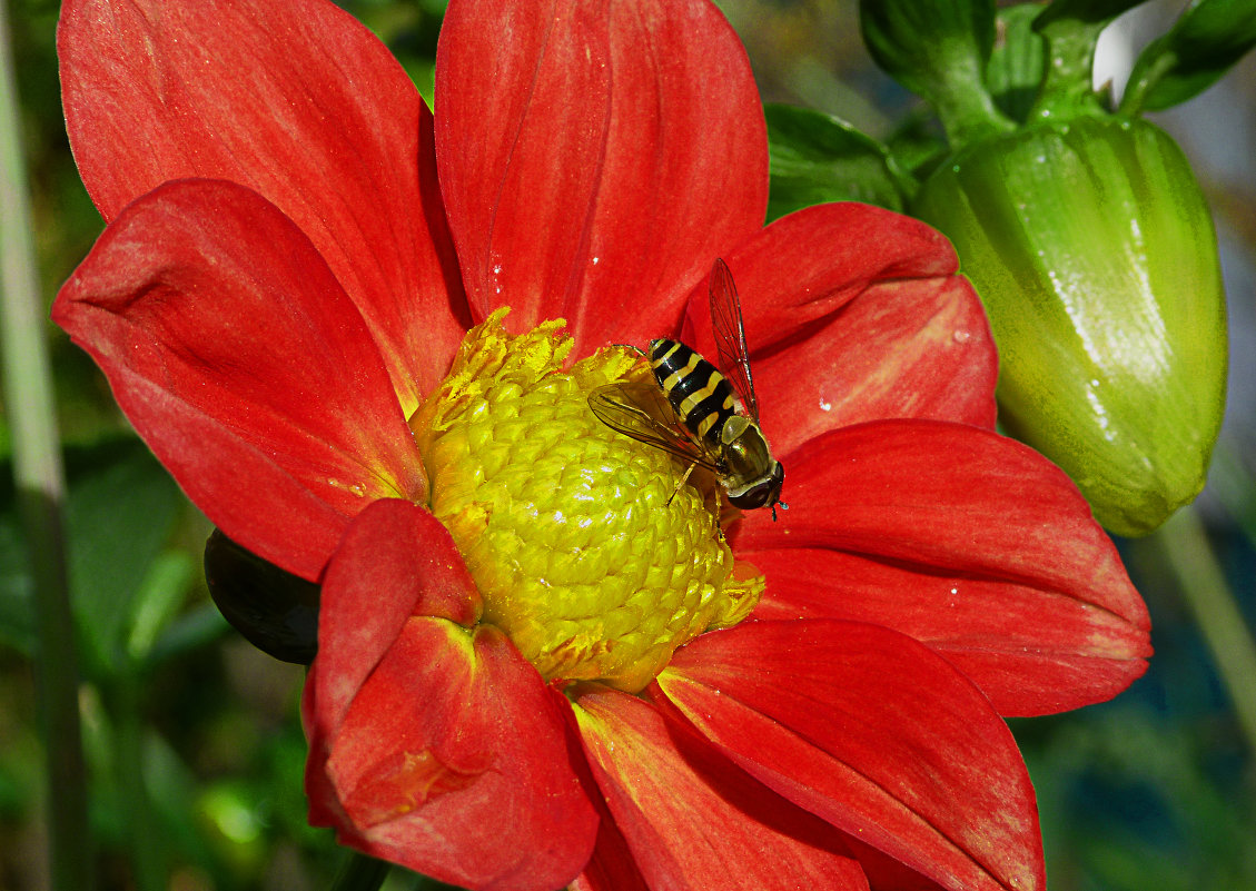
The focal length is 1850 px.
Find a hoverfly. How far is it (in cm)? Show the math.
Position in the image: (702, 407)
Endpoints: (670, 339), (772, 518)
Apparent span = sqrt((772 - 670)^2 + (518 - 339)^2) = 206 px
Actual span ≈ 1.2 cm
Depth = focal length * actual span / apparent span = 1850 * 1.2 / 206 = 10.8 cm
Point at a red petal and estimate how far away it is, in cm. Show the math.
Position in the image: (958, 561)
Endpoints: (785, 485), (1147, 644)
Apparent span = sqrt((1147 - 785)^2 + (644 - 485)^2) = 395 px
Actual span ≈ 2.3 cm
Depth = focal length * actual span / apparent span = 1850 * 2.3 / 395 = 10.8 cm
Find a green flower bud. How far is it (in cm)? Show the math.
Position in the image: (1096, 306)
Endpoints: (1039, 125), (1167, 516)
Apparent span = sqrt((1167 - 1039)^2 + (516 - 125)^2) = 411 px
Actual span ≈ 2.4 cm
Depth = focal length * actual span / apparent span = 1850 * 2.4 / 411 = 10.8 cm
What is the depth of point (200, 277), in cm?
9.0
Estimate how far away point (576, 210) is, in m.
0.11
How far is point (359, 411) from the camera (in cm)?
9.8
